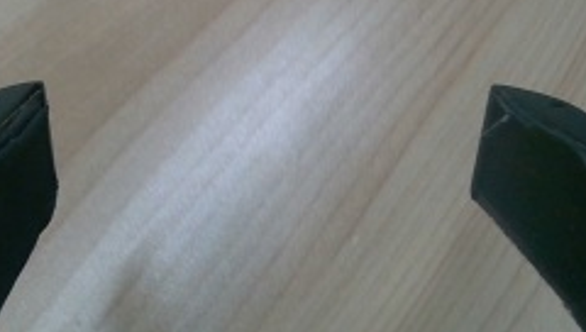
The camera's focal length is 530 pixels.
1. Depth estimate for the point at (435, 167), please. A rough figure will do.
0.16 m
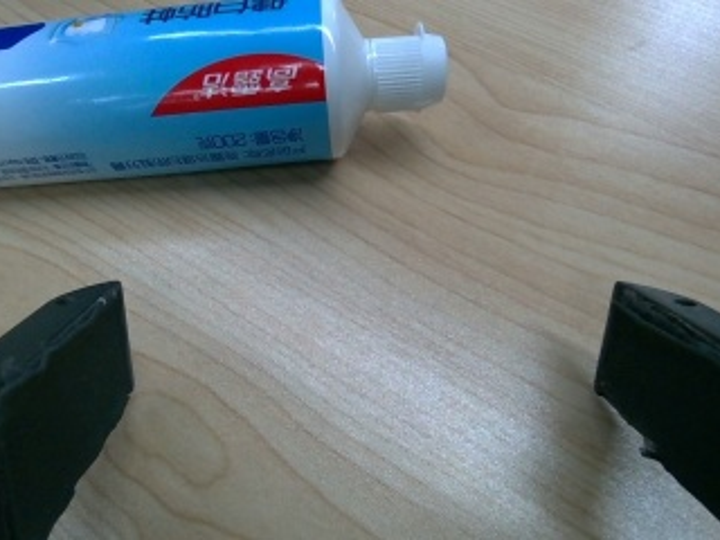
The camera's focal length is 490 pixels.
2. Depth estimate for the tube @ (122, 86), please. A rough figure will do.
0.10 m
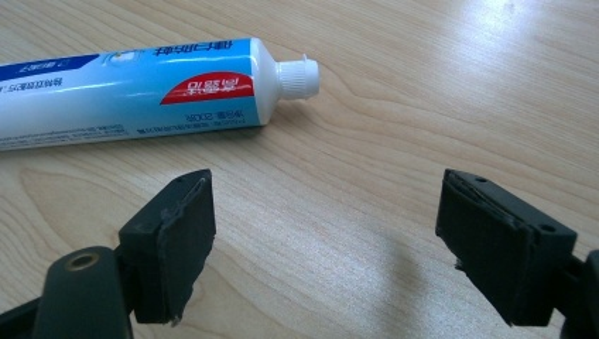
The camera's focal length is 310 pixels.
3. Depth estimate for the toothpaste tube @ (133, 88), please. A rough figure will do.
0.12 m
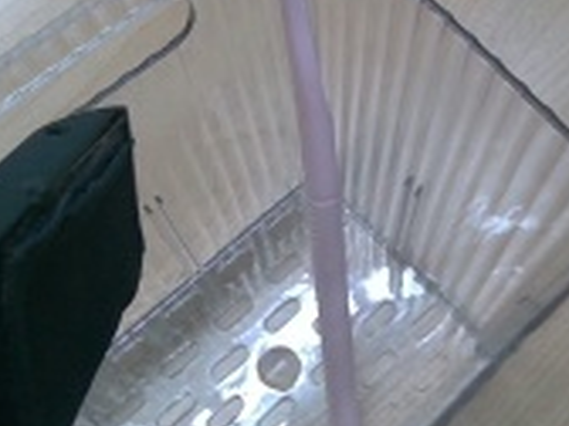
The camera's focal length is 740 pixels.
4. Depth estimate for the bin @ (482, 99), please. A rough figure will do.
0.13 m
